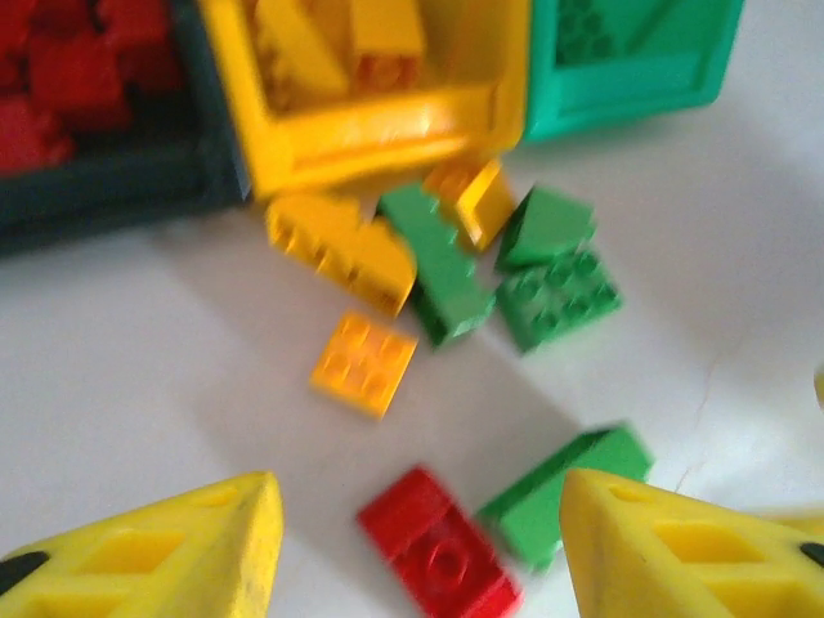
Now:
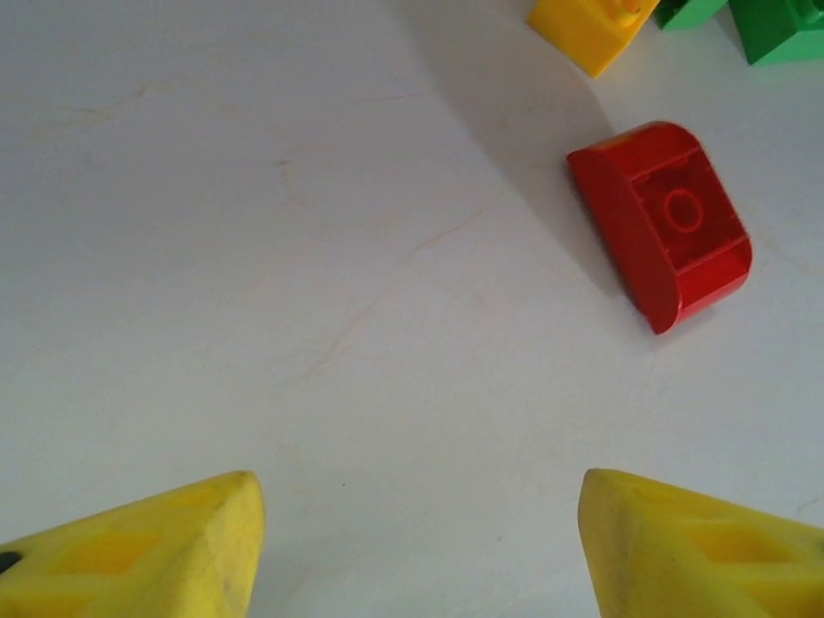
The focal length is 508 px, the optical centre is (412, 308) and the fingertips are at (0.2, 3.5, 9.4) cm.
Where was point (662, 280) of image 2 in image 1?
out of view
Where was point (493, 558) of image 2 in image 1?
out of view
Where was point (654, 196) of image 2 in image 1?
[416, 564]
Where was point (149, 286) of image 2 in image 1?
out of view
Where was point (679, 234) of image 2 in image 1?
[444, 592]
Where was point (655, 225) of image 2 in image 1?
[418, 596]
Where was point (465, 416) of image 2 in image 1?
out of view
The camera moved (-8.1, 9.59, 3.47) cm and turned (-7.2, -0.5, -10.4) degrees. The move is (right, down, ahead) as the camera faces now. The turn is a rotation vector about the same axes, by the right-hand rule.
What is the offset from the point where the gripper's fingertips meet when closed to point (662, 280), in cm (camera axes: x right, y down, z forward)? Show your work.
Match in image 1: out of view, so can't triangulate
Depth by eye ~ 14.7 cm
Right of the camera = (x - centre x) * depth / focal length = (662 - 412) * 14.7 / 508 = 7.2 cm
Down from the camera = (y - centre y) * depth / focal length = (280 - 308) * 14.7 / 508 = -0.8 cm
From the fingertips = (right, down, depth) - fingertips = (7.2, -0.8, 14.7) - (0.2, 3.5, 9.4) = (7.0, -4.3, 5.3) cm
Is that point where the fingertips would close? no
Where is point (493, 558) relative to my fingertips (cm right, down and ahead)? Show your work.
Match in image 1: out of view, so can't triangulate
Depth by eye ~ 14.1 cm
Right of the camera = (x - centre x) * depth / focal length = (493 - 412) * 14.1 / 508 = 2.2 cm
Down from the camera = (y - centre y) * depth / focal length = (558 - 308) * 14.1 / 508 = 6.9 cm
From the fingertips = (right, down, depth) - fingertips = (2.2, 6.9, 14.1) - (0.2, 3.5, 9.4) = (2.0, 3.4, 4.7) cm
Is that point where the fingertips would close? no
